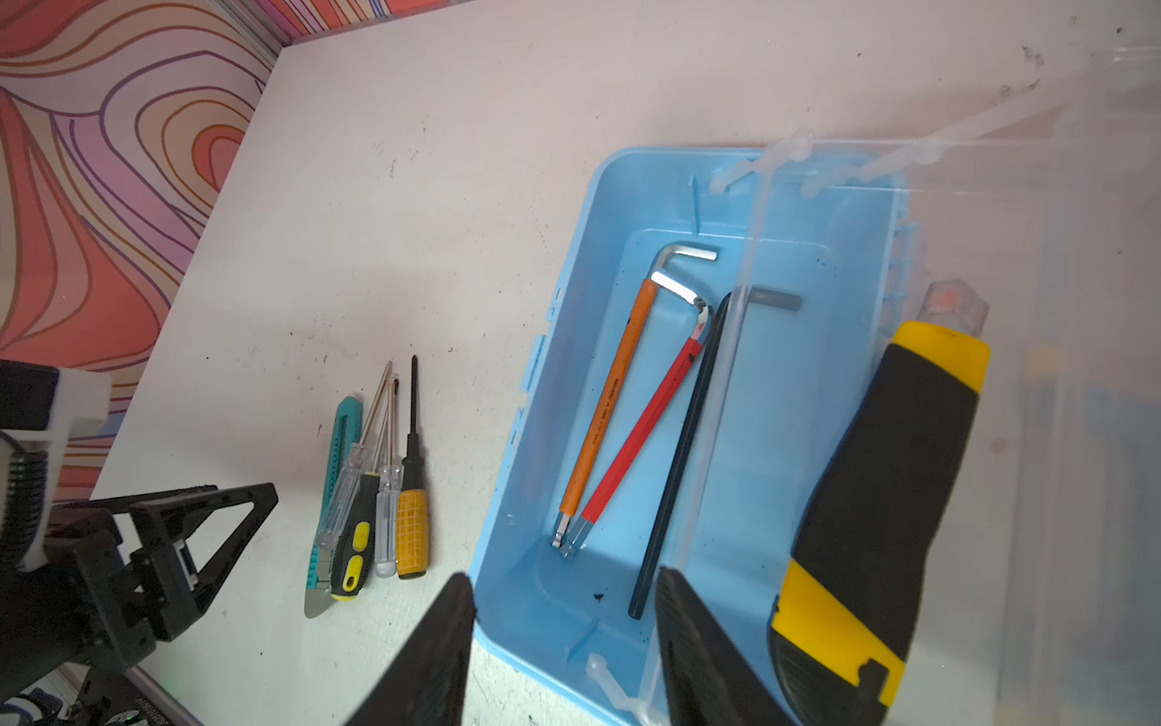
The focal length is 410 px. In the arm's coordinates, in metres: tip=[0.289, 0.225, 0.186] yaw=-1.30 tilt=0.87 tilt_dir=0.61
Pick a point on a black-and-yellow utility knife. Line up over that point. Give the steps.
Black-and-yellow utility knife: at (881, 503)
Where the gripper would land: (655, 545)
Error right in the image ~ 0.091 m
Error up in the image ~ 0.018 m
Image right, in the arm's axes = (cos(yaw), sin(yaw)) = (cos(-1.30), sin(-1.30)) = (0.267, -0.964)
Image up, in the arm's axes = (-sin(yaw), cos(yaw)) = (0.964, 0.267)
Move = error right * image right + error up * image up = 0.091 * (0.267, -0.964) + 0.018 * (0.964, 0.267) = (0.042, -0.083) m
Target = tip + move = (0.289, 0.225) + (0.042, -0.083) = (0.331, 0.142) m
Distance to move = sqrt(0.042**2 + (-0.083)**2) = 0.093 m
Lined up already (within 0.02 m)? 0.093 >= 0.02, so no
